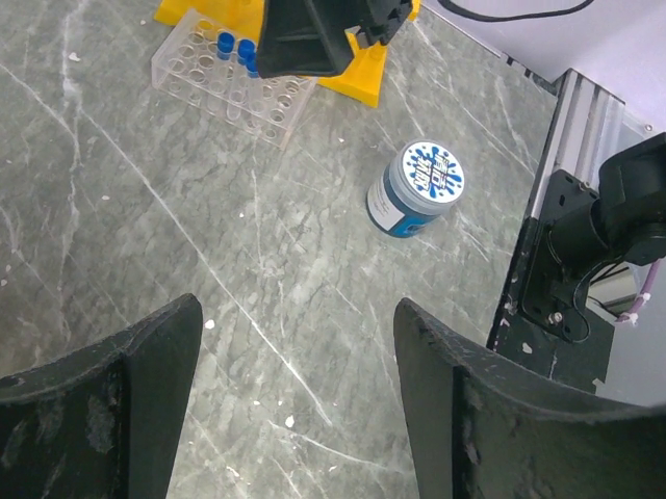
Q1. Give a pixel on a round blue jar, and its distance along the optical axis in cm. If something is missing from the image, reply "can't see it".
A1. (x=417, y=187), 36.7 centimeters

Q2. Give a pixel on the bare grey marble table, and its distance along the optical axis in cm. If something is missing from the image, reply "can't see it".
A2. (x=32, y=187), 33.2 centimeters

